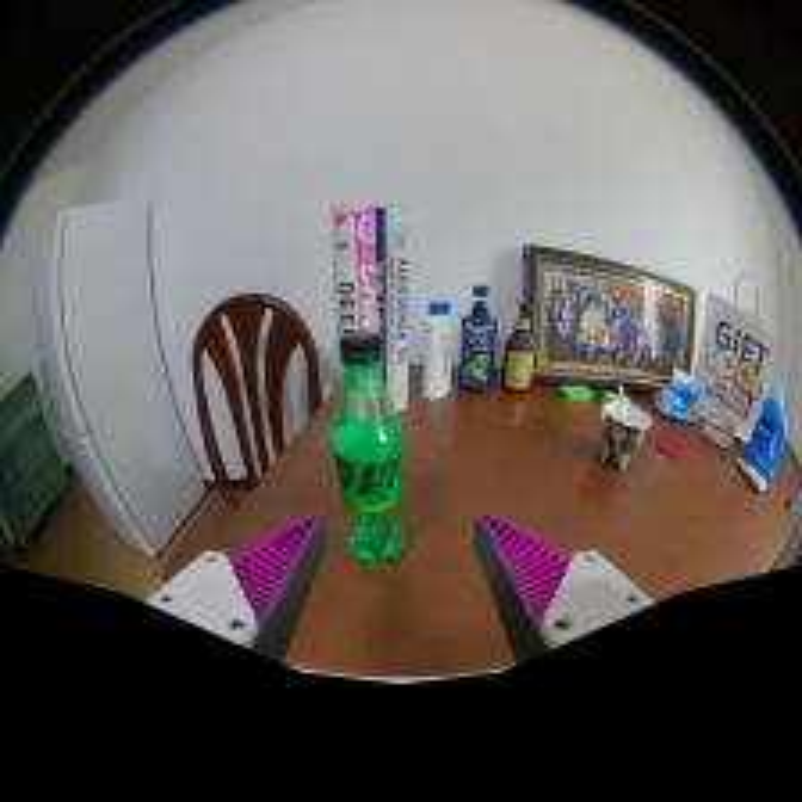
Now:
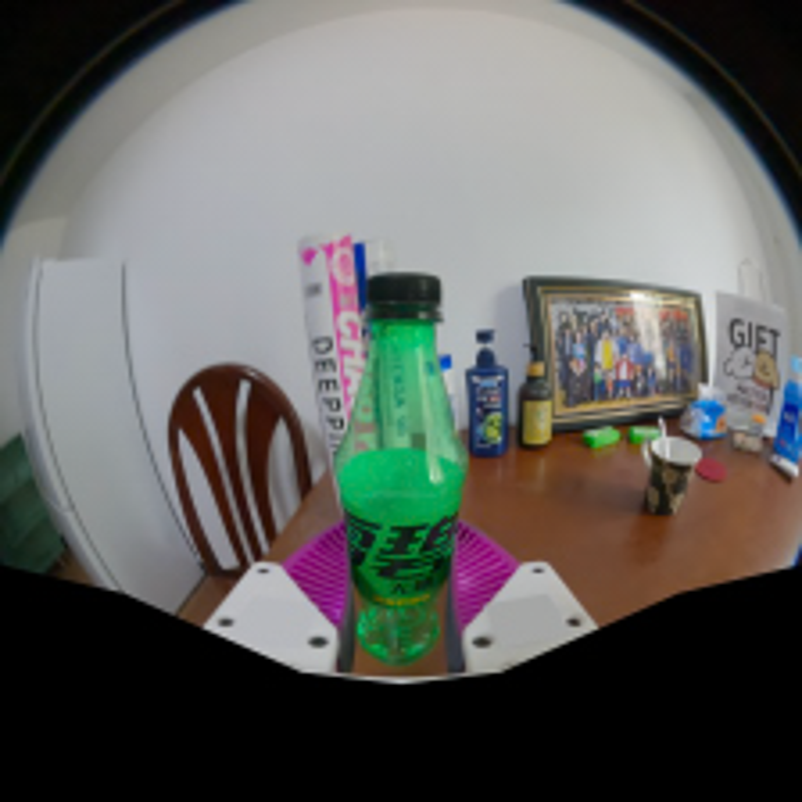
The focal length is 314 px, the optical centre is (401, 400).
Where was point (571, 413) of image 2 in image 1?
[552, 368]
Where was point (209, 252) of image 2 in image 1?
[240, 194]
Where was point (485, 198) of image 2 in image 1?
[499, 170]
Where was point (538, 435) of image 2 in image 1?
[519, 380]
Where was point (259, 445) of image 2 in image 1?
[277, 366]
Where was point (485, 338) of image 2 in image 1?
[480, 292]
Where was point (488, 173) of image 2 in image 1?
[506, 148]
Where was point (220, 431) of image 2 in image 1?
[242, 353]
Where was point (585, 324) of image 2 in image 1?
[576, 293]
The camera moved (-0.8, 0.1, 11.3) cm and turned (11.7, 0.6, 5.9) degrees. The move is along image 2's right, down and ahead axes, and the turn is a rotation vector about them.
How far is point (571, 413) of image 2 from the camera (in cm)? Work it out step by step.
Same point in image 1: (552, 368)
Lens distortion: too large to triangulate
Depth ≈ 64.9 cm
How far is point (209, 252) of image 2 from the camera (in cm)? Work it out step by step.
Same point in image 1: (240, 194)
Lens distortion: too large to triangulate
Depth ≈ 70.7 cm
